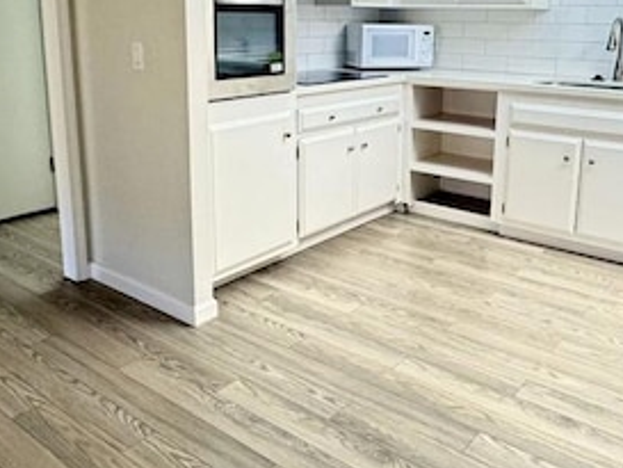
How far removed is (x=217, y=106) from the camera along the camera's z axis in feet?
8.74

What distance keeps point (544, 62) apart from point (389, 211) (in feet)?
4.67

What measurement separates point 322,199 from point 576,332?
1460 mm

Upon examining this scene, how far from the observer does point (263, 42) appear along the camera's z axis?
281cm

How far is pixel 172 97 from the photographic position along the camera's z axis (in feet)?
8.41

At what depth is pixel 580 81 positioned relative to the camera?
3.69 metres

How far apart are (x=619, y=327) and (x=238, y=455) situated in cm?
174

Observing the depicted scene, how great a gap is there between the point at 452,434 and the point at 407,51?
2.68 meters

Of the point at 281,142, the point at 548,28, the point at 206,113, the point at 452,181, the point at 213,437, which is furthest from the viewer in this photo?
the point at 452,181

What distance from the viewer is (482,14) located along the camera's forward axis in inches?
160

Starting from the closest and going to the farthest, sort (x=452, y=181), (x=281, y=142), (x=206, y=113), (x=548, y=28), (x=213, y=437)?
(x=213, y=437) → (x=206, y=113) → (x=281, y=142) → (x=548, y=28) → (x=452, y=181)

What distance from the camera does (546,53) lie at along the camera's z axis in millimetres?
3854

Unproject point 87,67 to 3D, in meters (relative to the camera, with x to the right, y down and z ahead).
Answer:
(-1.05, -0.81, 2.91)

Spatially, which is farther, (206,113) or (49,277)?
(49,277)

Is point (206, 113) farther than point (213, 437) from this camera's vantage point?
Yes

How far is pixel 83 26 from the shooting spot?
2.85m

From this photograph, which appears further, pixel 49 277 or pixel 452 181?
pixel 452 181

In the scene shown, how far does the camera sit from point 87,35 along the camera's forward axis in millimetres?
2852

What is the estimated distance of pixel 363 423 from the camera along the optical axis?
7.11 ft

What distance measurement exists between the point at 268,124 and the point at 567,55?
2124 millimetres

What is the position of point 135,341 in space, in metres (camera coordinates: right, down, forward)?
(-0.72, 0.42, 2.70)

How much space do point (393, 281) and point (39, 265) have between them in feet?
6.19

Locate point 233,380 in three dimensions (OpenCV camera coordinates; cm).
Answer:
(-28, 52, 242)
